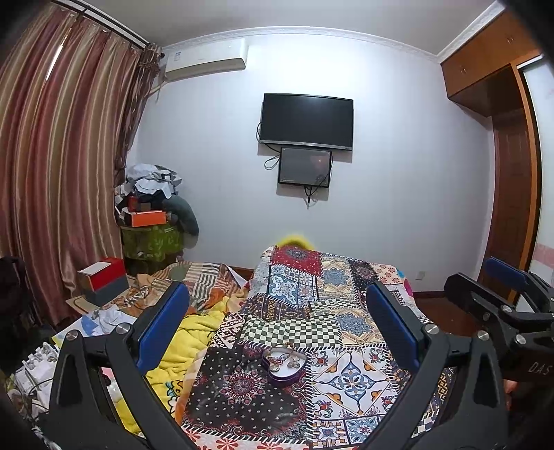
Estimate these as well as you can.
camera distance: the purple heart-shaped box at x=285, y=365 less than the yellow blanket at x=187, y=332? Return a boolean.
True
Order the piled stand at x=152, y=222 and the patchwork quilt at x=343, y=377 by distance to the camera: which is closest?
The patchwork quilt
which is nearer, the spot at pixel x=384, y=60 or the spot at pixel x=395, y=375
The spot at pixel x=395, y=375
